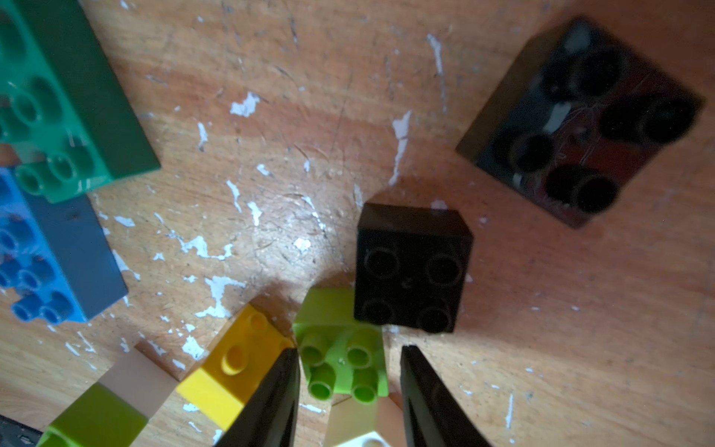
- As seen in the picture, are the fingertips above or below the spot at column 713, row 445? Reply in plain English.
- The fingertips appear above the spot at column 713, row 445 in the picture.
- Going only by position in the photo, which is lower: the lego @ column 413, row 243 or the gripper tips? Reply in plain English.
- In the photo, the gripper tips appear lower than the lego @ column 413, row 243.
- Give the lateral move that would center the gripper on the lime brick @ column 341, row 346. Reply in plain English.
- Something like 0.4 centimetres to the left.
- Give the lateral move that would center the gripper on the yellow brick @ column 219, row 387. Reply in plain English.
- Something like 4.7 centimetres to the left.
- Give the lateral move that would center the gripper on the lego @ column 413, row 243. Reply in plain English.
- Something like 1.7 centimetres to the right.
